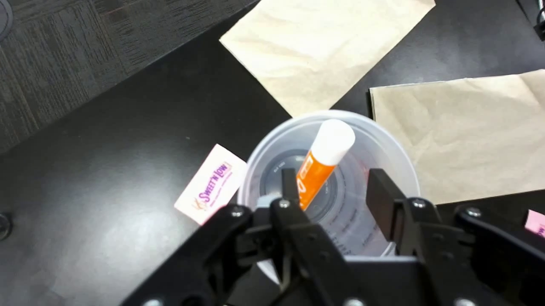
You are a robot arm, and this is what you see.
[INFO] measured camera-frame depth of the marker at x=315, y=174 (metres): 0.177
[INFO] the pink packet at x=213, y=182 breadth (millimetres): 35
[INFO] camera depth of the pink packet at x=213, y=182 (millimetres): 255
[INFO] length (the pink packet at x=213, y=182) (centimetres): 6.2
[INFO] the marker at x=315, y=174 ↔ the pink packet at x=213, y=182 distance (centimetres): 10.8
